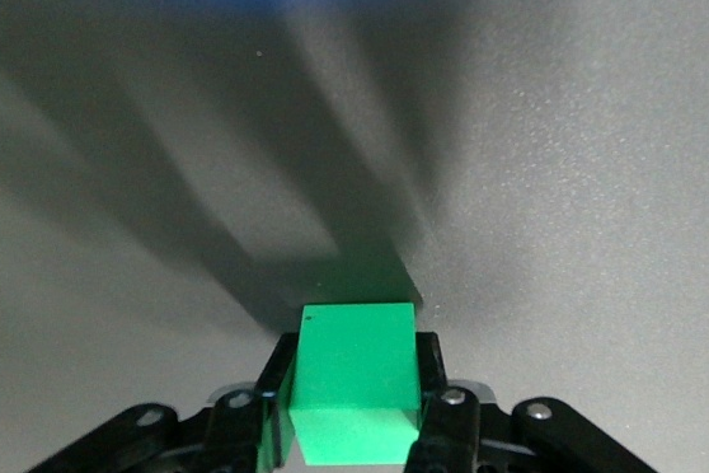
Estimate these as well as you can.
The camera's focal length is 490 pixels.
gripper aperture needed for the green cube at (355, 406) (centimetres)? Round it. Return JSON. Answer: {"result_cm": 3}
